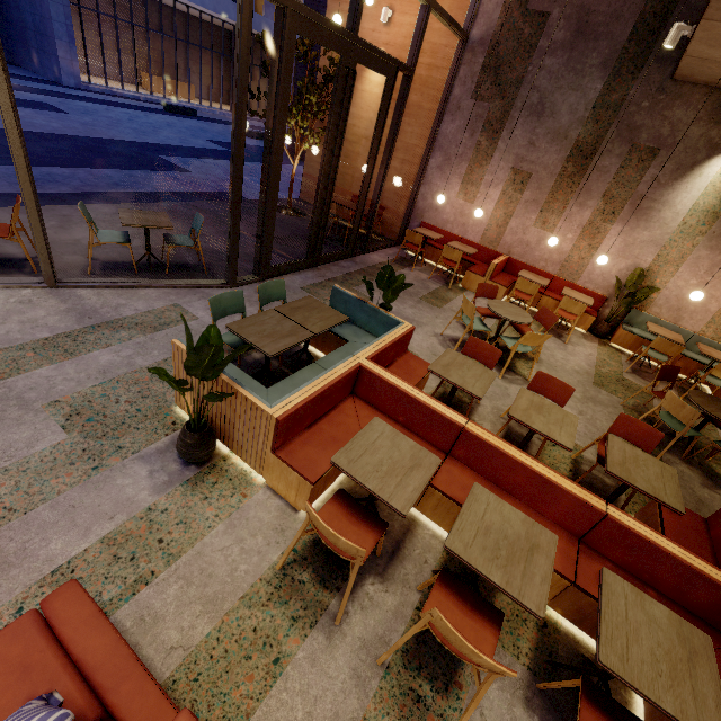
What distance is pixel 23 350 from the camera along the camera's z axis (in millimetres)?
3674

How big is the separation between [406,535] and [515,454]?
3.80ft

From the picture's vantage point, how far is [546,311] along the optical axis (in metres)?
6.23

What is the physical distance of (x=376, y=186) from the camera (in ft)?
26.3

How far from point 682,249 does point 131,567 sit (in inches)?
392

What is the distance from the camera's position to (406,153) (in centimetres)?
942

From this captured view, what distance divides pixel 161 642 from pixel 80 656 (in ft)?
2.17

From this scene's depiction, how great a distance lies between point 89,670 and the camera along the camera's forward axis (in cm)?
156

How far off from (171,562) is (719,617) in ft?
12.8

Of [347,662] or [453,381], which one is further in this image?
[453,381]

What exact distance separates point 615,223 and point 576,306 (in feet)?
7.31

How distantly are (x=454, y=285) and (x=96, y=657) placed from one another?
8.40m

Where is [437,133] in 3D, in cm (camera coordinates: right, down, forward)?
(189, -556, 883)

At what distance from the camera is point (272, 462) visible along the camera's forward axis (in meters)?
2.97

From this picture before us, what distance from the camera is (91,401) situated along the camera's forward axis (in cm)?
338

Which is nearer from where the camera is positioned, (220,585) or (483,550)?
(483,550)

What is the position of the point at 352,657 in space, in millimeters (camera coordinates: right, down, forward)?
(-54, 1901, 2309)

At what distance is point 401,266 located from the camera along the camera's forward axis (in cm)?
877

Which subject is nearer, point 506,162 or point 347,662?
point 347,662

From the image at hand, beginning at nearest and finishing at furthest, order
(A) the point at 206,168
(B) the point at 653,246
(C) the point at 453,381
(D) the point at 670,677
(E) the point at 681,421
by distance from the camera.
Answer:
1. (D) the point at 670,677
2. (C) the point at 453,381
3. (E) the point at 681,421
4. (B) the point at 653,246
5. (A) the point at 206,168

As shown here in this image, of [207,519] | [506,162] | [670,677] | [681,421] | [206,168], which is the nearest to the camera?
[670,677]

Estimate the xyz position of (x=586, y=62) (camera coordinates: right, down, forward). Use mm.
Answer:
(4374, -5770, 6980)

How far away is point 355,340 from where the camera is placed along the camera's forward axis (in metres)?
4.59
